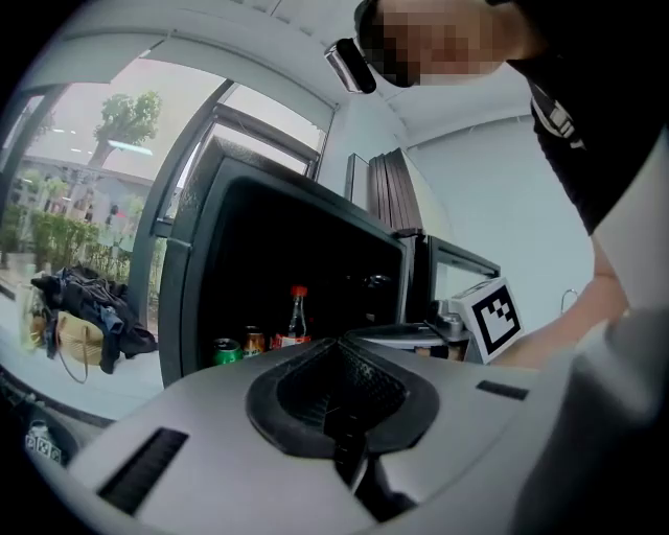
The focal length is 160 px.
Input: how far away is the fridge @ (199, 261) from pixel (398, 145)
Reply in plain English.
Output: Roughly 206.3 centimetres.
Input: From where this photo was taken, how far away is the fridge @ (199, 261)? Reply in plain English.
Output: About 9.6 centimetres.
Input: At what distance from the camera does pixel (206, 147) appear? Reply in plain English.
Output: About 9.2 centimetres.
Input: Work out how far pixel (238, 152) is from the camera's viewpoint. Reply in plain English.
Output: 11.1 centimetres, roughly.
